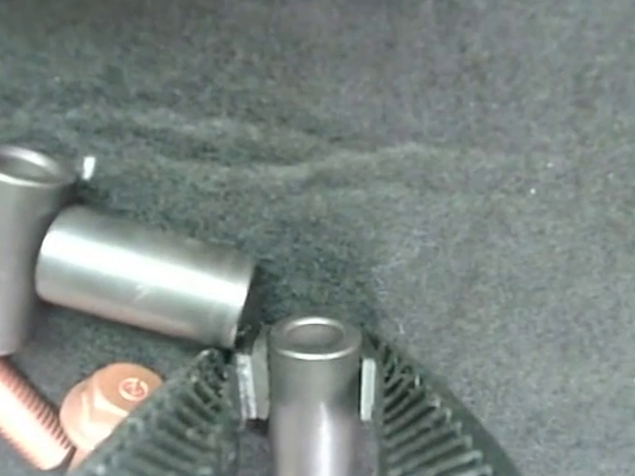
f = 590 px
For this photo, is point (348, 66) or point (560, 425) closer to the camera?
Answer: Point (348, 66).
How far does point (48, 241) lie from the point of view of this shot (metres)?
Answer: 0.099m.
Estimate the camera's range to point (410, 191). Measure in metres.
Answer: 0.112m.
Camera distance of point (366, 375) (metres)?
Answer: 0.112m.
Work out how far point (251, 301) is from the camera's viewpoint. Measure in metres.
Answer: 0.109m.
I'd like the distance from the camera to point (336, 98). Measure in metres.
Answer: 0.105m.
In the actual world, point (366, 375) is how far from point (560, 425) (metres)?
Answer: 0.046m.
